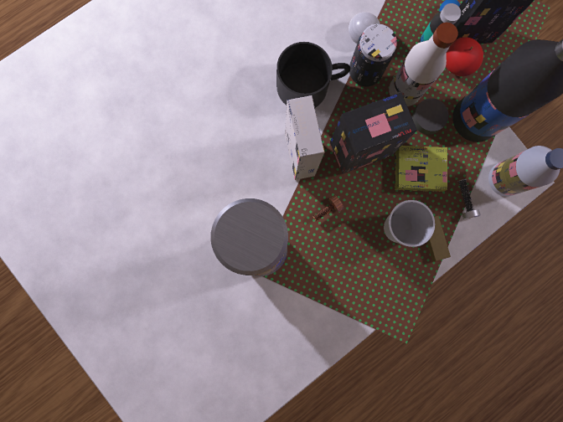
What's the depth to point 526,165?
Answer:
77.6 centimetres
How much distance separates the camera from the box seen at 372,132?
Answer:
73.9 centimetres
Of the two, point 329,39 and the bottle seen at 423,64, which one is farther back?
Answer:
point 329,39
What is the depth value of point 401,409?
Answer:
152.4 centimetres
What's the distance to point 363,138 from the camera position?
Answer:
73.8 centimetres
